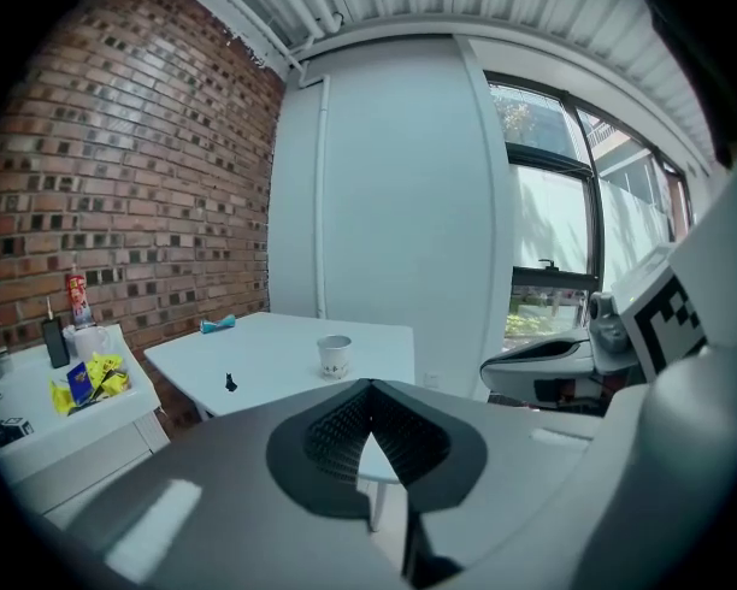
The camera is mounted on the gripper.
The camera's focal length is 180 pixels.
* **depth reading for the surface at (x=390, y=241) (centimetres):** 86.1
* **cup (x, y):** (x=336, y=357)
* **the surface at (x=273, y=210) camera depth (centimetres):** 100.6
